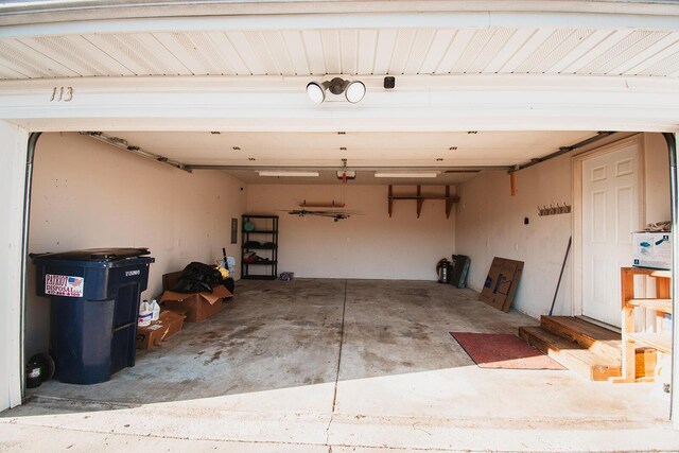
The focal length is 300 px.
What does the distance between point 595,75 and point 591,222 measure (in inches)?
95.7

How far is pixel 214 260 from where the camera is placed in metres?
7.07

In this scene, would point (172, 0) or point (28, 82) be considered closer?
point (172, 0)

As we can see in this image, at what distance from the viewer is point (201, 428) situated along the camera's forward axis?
209 centimetres

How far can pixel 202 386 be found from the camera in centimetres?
264

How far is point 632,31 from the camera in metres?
1.62

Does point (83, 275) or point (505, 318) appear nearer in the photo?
point (83, 275)

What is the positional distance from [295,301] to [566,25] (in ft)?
18.1

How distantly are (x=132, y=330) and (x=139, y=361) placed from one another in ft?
1.26

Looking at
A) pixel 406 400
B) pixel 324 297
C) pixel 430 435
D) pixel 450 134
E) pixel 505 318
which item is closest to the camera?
pixel 430 435

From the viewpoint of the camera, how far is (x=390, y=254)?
9.03 m

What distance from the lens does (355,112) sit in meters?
2.25

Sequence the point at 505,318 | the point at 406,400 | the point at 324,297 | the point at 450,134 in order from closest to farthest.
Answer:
the point at 406,400, the point at 450,134, the point at 505,318, the point at 324,297

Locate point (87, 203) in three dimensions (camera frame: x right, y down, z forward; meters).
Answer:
(-3.02, -0.28, 3.64)

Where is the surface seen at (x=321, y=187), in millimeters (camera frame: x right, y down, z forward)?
(-526, -1180, 9141)

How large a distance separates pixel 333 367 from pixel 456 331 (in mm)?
2060

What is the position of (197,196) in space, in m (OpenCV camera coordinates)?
(-2.97, -0.62, 6.37)

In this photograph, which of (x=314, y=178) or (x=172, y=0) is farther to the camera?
(x=314, y=178)

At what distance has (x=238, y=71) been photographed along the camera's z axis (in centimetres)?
217

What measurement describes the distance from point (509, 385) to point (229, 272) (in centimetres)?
568

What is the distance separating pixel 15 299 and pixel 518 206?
6.57 m

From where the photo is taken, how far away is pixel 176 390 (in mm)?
2564

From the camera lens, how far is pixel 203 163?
18.8 ft
